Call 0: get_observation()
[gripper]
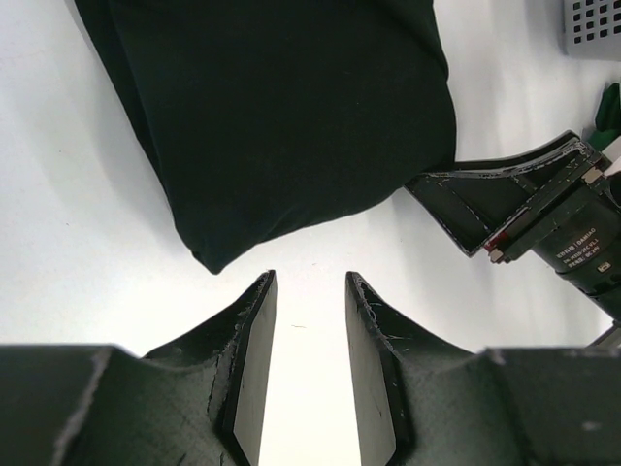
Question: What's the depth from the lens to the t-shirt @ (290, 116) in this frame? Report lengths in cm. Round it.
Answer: 22 centimeters

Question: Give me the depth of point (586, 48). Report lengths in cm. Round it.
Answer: 38 centimeters

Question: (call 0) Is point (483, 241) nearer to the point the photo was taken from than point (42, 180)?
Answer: no

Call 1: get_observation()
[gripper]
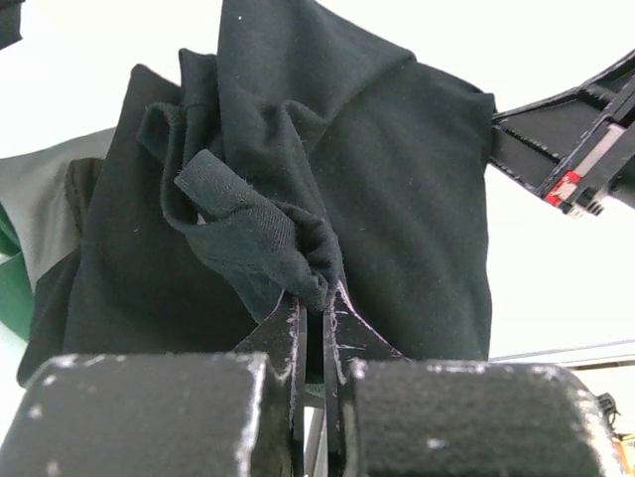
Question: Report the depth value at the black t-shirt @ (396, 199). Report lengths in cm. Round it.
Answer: 20 centimeters

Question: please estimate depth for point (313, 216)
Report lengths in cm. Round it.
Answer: 13 centimeters

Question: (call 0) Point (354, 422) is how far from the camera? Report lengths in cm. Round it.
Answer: 37 centimeters

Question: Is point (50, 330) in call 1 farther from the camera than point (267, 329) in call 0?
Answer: yes

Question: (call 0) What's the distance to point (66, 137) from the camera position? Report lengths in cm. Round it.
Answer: 22 centimeters

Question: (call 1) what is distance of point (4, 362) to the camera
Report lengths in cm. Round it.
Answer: 23 centimeters

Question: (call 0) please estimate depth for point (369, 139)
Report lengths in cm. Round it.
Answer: 25 centimeters

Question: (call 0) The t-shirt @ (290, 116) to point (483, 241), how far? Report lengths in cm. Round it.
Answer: 16 centimeters

